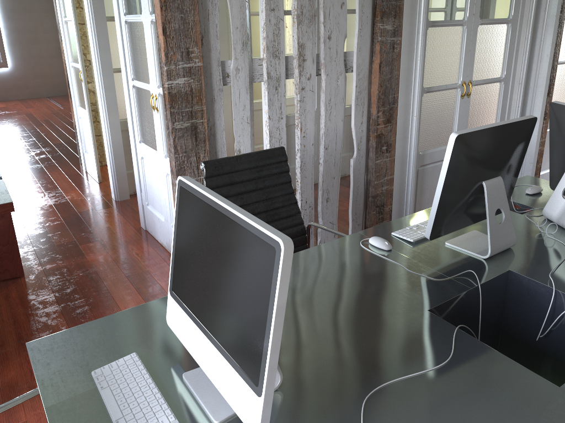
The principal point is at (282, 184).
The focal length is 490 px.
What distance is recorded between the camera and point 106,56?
162 inches

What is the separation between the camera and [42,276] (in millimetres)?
3220

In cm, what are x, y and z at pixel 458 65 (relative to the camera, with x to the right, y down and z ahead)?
(119, -81, 331)

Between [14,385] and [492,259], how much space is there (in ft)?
7.11

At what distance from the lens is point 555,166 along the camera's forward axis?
2.18 m

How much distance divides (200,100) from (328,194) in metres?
1.04

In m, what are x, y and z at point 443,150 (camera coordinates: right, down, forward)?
(1.13, -0.24, 3.43)

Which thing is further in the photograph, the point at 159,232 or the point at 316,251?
the point at 159,232

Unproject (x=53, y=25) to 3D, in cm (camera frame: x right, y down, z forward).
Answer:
(-490, -342, 1047)

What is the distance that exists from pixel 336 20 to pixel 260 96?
4889 mm

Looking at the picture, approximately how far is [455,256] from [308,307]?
2.12ft

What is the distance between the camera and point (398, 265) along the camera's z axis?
1757 millimetres

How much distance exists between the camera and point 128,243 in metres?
3.67

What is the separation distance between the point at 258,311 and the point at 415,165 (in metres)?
2.46

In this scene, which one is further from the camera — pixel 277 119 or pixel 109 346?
pixel 277 119

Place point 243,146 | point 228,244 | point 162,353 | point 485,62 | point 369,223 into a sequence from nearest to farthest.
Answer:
point 228,244 → point 162,353 → point 243,146 → point 369,223 → point 485,62

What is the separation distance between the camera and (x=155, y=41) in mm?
2939

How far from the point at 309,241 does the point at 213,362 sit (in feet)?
4.30

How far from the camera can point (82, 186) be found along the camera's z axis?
492cm

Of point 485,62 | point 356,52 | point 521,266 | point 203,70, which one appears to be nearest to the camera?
point 521,266

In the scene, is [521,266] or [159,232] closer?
[521,266]

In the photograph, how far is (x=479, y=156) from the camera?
169 cm

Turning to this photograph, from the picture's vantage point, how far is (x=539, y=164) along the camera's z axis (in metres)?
4.00
